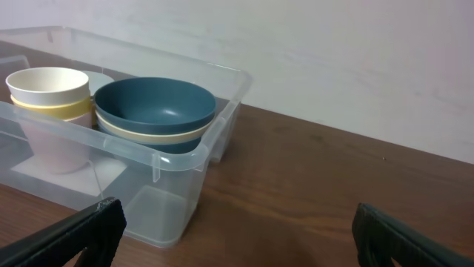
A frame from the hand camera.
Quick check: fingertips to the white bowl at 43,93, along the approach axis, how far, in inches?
about 6.3 in

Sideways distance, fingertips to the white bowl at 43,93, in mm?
194 mm to the left

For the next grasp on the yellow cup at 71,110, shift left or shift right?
left

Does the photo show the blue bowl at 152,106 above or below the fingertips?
above

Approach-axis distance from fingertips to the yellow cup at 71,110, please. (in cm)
about 17.9 cm

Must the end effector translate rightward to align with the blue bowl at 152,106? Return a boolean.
false

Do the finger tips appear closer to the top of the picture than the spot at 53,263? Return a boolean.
true

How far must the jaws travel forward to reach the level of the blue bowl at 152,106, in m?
about 0.321 m

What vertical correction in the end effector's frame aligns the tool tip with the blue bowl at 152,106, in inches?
2.3 in down

